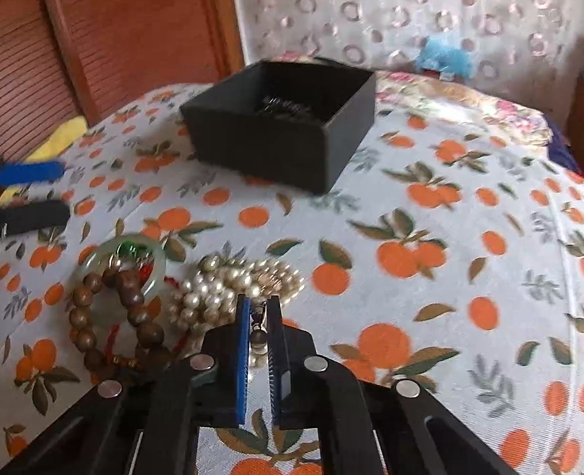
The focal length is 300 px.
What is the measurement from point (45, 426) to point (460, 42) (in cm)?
222.7

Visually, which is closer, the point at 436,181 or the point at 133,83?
the point at 436,181

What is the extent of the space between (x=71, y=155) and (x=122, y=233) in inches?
9.03

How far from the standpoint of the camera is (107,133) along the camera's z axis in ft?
1.10

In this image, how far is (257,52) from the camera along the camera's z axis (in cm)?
202.5

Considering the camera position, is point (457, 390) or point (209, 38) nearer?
point (457, 390)

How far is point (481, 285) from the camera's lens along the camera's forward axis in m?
0.15

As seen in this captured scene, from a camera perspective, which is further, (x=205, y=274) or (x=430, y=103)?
(x=430, y=103)

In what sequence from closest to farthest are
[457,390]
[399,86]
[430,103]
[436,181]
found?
[457,390]
[436,181]
[430,103]
[399,86]

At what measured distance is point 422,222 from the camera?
18.7 centimetres

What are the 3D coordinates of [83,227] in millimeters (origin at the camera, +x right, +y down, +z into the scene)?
(-180, -8, 210)

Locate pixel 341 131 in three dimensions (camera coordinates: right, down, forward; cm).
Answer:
(3.5, -7.1, 19.0)

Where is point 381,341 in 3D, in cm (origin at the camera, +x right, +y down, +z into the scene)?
(4.6, 5.2, 13.8)

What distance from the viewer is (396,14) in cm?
141.8

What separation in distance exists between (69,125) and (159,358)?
691mm

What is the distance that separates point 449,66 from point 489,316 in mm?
1915

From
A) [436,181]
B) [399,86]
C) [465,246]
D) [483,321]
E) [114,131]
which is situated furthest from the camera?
[399,86]

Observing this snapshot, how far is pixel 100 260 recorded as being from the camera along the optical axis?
0.591ft

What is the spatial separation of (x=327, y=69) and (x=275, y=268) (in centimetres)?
20.5

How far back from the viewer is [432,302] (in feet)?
0.49

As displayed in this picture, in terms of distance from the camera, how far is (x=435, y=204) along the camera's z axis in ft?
0.65

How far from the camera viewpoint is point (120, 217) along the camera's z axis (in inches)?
8.42

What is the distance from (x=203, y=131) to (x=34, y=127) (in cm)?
81.9
